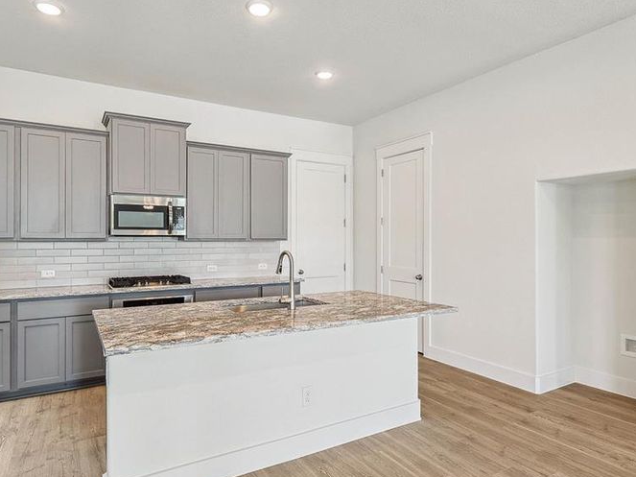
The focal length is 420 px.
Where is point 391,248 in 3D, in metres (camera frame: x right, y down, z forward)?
(0.91, 0.12, 5.29)

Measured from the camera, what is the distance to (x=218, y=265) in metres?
4.90

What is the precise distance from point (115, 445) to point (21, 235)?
96.7 inches

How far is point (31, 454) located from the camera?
2488mm

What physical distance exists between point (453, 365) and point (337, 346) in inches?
88.7

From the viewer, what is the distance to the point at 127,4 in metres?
2.77

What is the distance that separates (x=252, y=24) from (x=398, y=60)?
140 centimetres

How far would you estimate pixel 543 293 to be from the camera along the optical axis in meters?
3.81

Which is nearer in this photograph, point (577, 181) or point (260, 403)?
point (260, 403)

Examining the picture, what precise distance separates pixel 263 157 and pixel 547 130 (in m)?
2.84

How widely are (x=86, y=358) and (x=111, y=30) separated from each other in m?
2.72

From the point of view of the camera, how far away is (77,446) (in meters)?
2.61

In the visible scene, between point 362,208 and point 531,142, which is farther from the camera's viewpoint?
point 362,208

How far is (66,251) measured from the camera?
13.0ft

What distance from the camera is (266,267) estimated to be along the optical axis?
208 inches

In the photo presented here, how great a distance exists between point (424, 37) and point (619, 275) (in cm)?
263

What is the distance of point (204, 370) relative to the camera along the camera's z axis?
2.25 metres

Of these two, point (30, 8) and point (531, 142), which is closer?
point (30, 8)

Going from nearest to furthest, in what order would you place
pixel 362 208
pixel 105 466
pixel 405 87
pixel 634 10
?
pixel 105 466
pixel 634 10
pixel 405 87
pixel 362 208

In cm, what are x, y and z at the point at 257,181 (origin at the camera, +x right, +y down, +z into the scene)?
(-71, -66, 484)

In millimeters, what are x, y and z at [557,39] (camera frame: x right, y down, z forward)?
(1923, -1602, 3515)

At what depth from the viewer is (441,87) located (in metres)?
4.51

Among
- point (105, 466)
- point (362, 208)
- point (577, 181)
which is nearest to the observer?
point (105, 466)
